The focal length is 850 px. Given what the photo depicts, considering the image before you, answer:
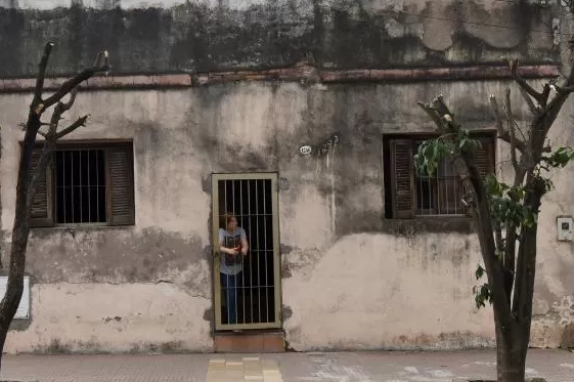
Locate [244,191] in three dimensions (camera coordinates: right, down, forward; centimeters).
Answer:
(-58, 0, 1130)

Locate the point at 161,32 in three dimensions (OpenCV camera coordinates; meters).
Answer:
(-1.69, -2.14, 11.25)

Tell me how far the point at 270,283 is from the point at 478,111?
3.59 meters

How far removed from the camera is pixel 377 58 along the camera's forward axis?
37.4 feet

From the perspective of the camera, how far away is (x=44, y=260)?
36.3ft

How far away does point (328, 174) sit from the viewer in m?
11.3

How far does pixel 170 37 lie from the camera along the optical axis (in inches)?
443

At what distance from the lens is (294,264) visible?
36.9 ft

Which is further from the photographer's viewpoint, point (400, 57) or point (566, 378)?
point (400, 57)

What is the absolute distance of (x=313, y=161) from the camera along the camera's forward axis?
11.3 metres

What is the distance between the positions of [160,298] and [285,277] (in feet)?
5.52

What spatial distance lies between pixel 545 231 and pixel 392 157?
2226mm

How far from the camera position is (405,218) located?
37.7 ft

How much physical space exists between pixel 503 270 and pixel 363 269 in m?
3.21

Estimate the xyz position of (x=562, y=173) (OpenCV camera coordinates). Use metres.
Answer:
(3.64, -0.24, 11.51)

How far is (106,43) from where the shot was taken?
11.2m

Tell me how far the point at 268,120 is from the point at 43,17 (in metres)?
3.36

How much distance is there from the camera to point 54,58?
11162mm

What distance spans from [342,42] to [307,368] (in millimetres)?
4294
